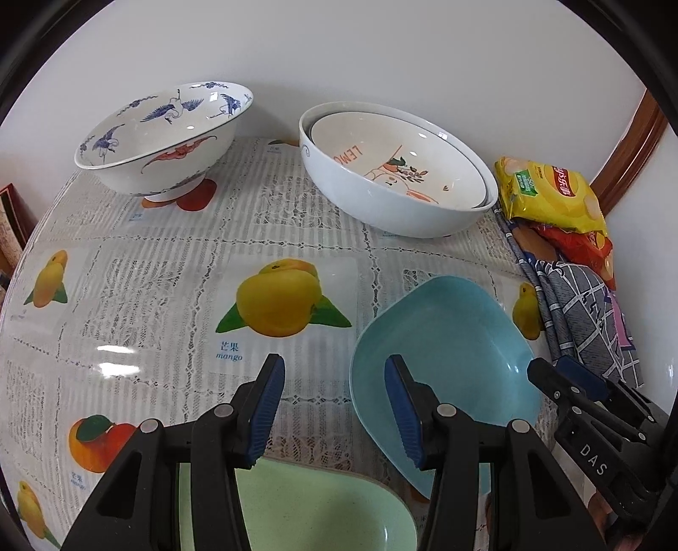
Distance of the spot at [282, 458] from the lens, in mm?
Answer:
About 127 millimetres.
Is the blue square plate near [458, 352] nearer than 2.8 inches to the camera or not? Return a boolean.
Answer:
False
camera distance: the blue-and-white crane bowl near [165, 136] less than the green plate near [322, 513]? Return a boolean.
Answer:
False
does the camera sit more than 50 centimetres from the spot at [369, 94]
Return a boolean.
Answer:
False
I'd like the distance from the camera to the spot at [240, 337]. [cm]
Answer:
About 15.6 centimetres.
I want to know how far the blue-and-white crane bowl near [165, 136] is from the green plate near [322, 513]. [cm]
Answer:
About 37.1 centimetres.
